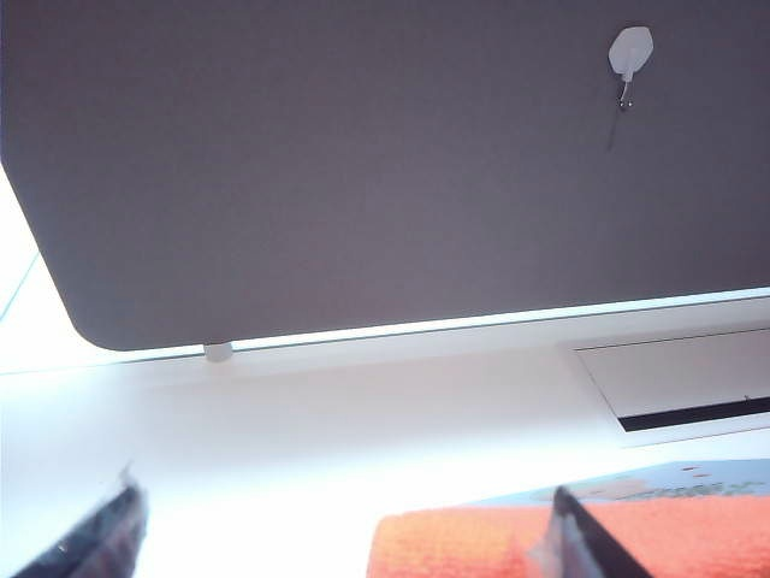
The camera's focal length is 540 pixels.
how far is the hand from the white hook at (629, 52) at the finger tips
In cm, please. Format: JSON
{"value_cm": 37.9}
